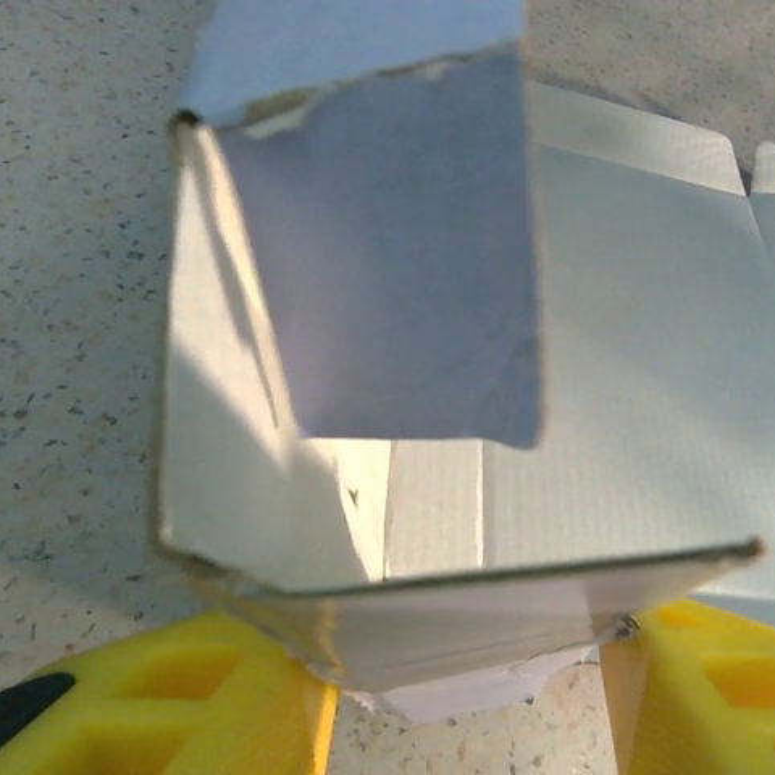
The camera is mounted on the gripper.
Q1. What is the current distance between the fingertips and the paper box seen at column 625, row 372? Roughly is fine. Reply in plain English.
A1. 15 cm from the fingertips.

